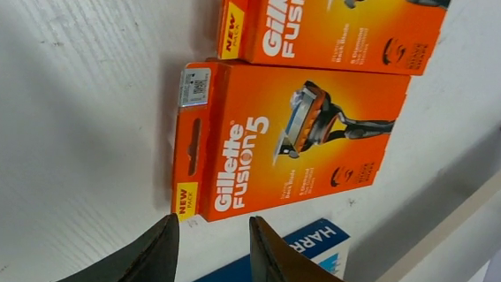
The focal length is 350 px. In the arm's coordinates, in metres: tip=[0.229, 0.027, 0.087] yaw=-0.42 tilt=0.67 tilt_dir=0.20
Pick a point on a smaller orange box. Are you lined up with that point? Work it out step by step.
Smaller orange box: pixel (270, 136)
Where the gripper would land if lowered straight down: (150, 156)
Gap right in the image ~ 0.073 m
Gap up in the image ~ 0.004 m
Image right, in the arm's axes = (cos(yaw), sin(yaw)) = (cos(-0.42), sin(-0.42)) = (0.913, -0.408)
Image up, in the arm's axes = (-sin(yaw), cos(yaw)) = (0.408, 0.913)
Move = gap right * image right + gap up * image up = 0.073 * (0.913, -0.408) + 0.004 * (0.408, 0.913) = (0.068, -0.026) m
Goal = tip + move = (0.229, 0.027) + (0.068, -0.026) = (0.297, 0.001) m
Distance to move = sqrt(0.068**2 + (-0.026)**2) = 0.073 m
Lined up (within 0.02 m)? 0.073 >= 0.02, so no
